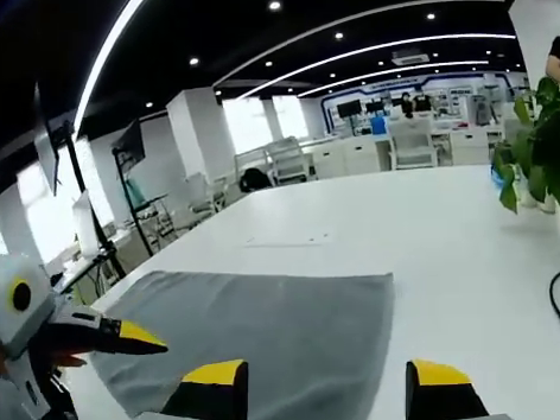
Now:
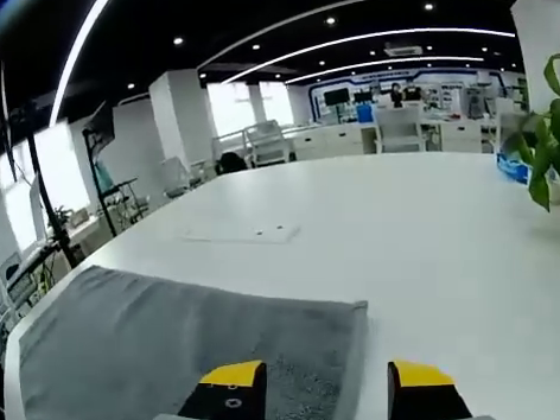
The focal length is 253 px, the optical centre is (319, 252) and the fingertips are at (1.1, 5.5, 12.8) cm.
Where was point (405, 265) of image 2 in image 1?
[416, 256]
